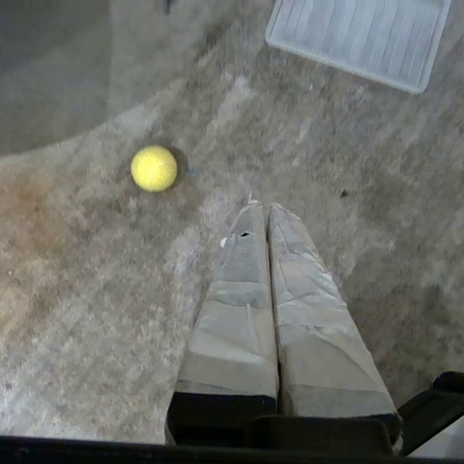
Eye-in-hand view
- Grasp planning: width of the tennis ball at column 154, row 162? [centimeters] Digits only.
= 6.5
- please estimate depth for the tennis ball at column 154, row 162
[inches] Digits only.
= 23.4
